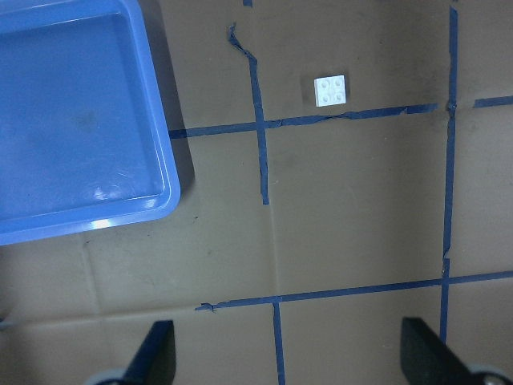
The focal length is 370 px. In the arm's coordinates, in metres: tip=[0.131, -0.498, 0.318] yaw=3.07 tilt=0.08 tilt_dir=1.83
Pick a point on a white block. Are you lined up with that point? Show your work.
White block: pixel (330, 88)
Where the gripper would land: (261, 190)
Gap right in the image ≈ 0.084 m
Gap up in the image ≈ 0.121 m
Image right, in the arm's axes = (cos(yaw), sin(yaw)) = (cos(3.07), sin(3.07)) = (-0.997, 0.072)
Image up, in the arm's axes = (-sin(yaw), cos(yaw)) = (-0.072, -0.997)
Move = gap right · image right + gap up · image up = 0.084 · (-0.997, 0.072) + 0.121 · (-0.072, -0.997) = (-0.092, -0.115) m
New position = tip + move = (0.131, -0.498) + (-0.092, -0.115) = (0.039, -0.613) m
Length of the move = √((-0.092)² + (-0.115)²) = 0.147 m
Lined up (within 0.02 m)? 0.147 ≥ 0.02, so no
